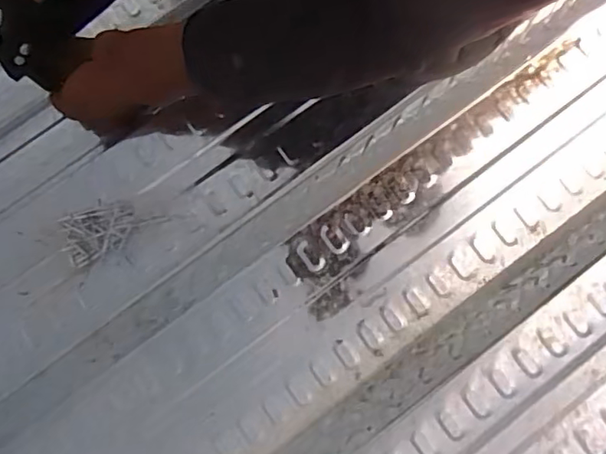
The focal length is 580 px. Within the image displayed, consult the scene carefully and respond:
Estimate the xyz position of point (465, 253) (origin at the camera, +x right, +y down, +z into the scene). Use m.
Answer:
(0.152, 0.022, 0.538)

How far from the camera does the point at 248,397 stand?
53.7 centimetres

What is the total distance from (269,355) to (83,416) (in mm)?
171

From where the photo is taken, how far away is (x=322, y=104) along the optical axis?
50.6 centimetres

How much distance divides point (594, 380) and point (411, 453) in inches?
6.22

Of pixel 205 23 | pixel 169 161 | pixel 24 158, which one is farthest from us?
pixel 24 158

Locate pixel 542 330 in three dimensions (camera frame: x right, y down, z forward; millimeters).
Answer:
(195, 82, 475)

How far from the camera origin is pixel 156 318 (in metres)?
0.533

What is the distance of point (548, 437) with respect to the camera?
47.2 centimetres

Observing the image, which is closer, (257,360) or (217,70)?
(217,70)

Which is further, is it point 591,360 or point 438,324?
point 438,324

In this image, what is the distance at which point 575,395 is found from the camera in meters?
0.472

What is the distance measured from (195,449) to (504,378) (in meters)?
0.270

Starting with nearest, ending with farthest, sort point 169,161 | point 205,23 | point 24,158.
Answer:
point 205,23, point 169,161, point 24,158

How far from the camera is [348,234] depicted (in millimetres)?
549

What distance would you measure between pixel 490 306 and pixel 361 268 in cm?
12.0

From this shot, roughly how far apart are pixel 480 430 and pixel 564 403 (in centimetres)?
7.1

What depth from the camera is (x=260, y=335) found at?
0.542 m

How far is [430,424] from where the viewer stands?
1.578 feet

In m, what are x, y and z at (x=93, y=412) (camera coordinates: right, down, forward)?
(-0.183, 0.160, 0.545)

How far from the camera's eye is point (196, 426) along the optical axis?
53.6 centimetres

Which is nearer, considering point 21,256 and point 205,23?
point 205,23

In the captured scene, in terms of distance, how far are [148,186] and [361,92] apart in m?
0.208
